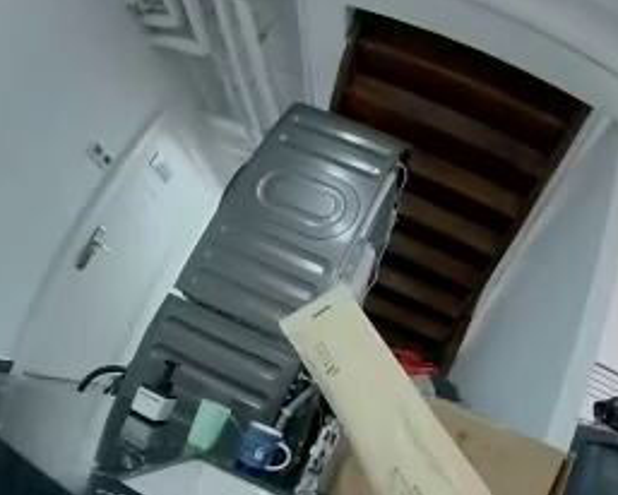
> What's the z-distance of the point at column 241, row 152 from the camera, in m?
3.349 metres
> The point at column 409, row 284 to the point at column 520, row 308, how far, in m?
0.885 metres
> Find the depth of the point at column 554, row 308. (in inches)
47.8 inches
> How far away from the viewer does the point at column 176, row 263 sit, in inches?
138.8 inches
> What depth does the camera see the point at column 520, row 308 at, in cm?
161.6 centimetres
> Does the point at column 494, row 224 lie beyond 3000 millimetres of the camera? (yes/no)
no
